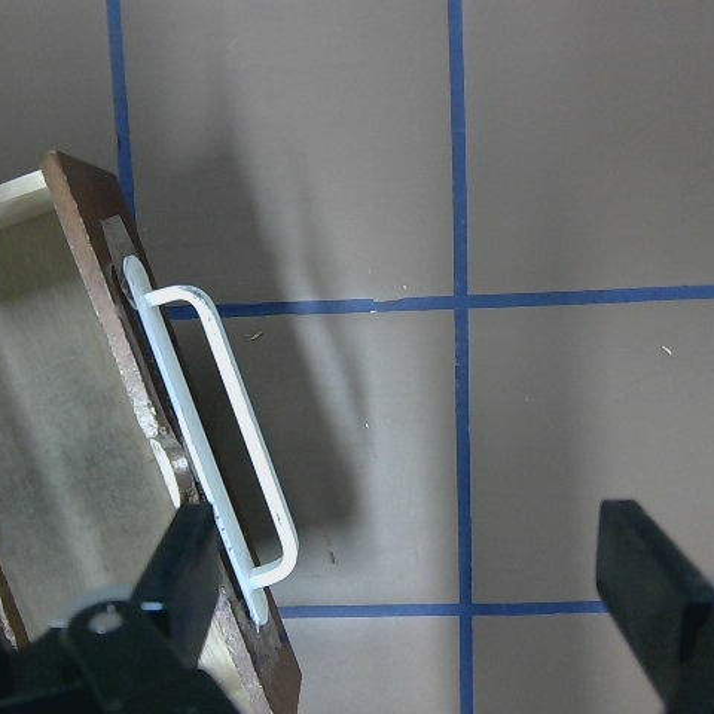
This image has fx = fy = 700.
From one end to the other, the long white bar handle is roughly 16.9 centimeters.
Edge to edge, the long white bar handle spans 3.8 centimeters.
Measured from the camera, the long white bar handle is 37.7 centimeters away.
